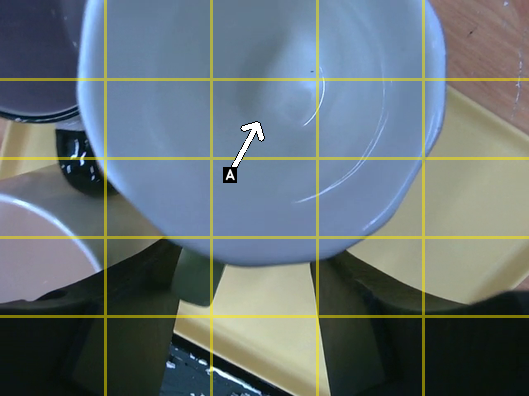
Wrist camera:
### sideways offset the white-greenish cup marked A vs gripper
right by 0.4 cm

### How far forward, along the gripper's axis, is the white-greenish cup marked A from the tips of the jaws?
approx. 6.0 cm

